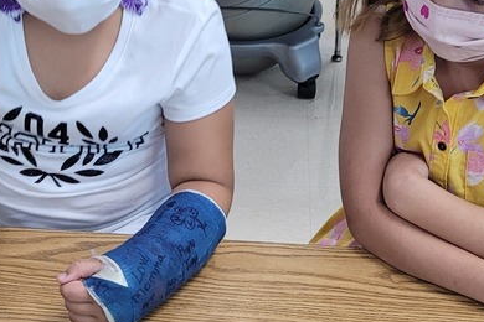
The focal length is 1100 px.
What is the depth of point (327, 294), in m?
0.953
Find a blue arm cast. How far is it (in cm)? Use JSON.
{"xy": [158, 258], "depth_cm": 92.2}
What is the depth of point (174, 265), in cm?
92.9
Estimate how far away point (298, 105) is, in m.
2.483
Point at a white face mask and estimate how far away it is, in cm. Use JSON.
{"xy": [76, 1], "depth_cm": 99.4}
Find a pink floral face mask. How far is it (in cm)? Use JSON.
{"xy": [462, 26], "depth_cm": 96.9}
